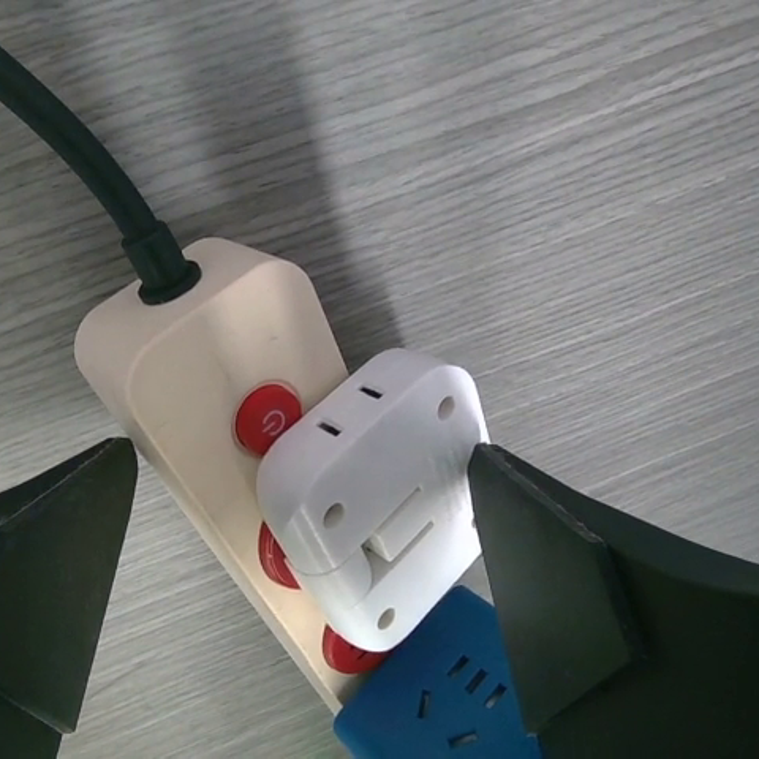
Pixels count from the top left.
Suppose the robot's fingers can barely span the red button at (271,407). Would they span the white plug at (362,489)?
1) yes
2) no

2

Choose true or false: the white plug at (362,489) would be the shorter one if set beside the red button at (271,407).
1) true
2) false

2

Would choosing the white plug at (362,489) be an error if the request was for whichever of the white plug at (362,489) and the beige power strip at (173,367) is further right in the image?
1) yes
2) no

2

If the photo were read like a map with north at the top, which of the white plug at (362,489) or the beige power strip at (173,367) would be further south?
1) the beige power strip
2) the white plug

2

